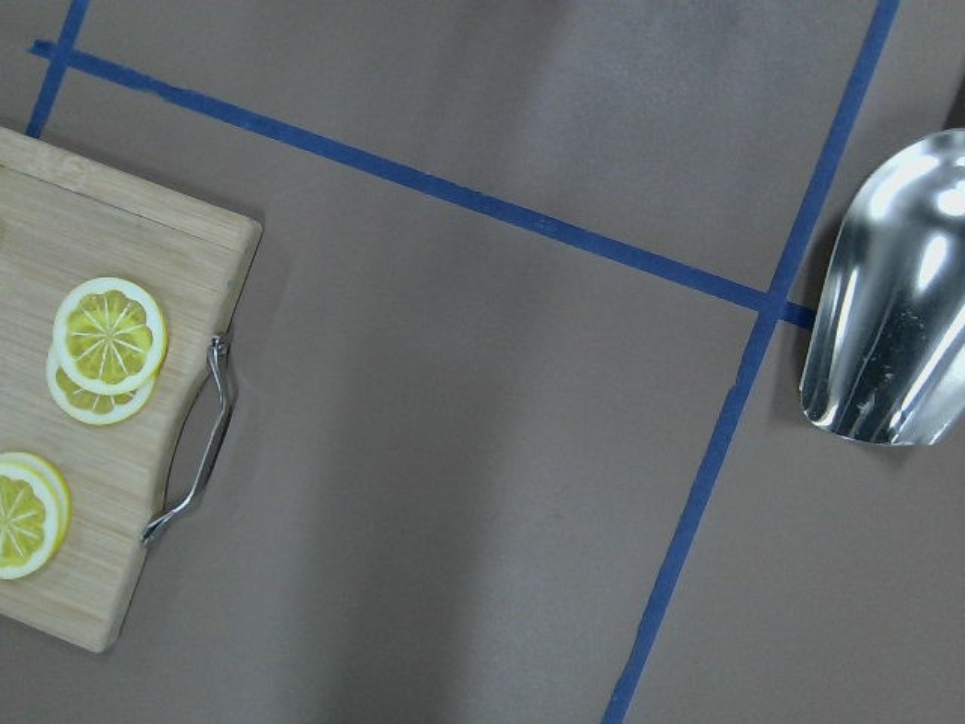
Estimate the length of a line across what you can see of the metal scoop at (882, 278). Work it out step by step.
Real size ≈ 12.9 cm
Edges: (882, 166), (882, 444)
Apparent size = 444 - 166 = 278 px
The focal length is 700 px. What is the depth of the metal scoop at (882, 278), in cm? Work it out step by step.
Depth = focal length · real size / apparent size = 700 · 12.9 / 278 = 32.5 cm
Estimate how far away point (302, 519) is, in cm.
36.4
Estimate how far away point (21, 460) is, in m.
0.355
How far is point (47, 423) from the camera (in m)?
0.357
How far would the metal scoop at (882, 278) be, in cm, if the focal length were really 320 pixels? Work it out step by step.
Depth = focal length · real size / apparent size = 320 · 12.9 / 278 = 14.8 cm
